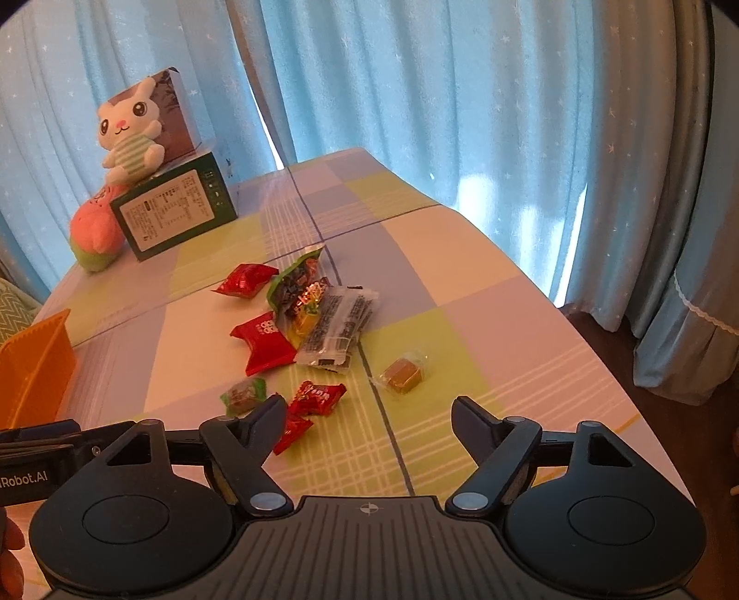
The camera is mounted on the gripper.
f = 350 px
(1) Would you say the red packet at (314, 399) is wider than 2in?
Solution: nope
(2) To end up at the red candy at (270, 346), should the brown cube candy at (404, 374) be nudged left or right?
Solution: left
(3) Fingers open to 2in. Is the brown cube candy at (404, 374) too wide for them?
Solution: nope
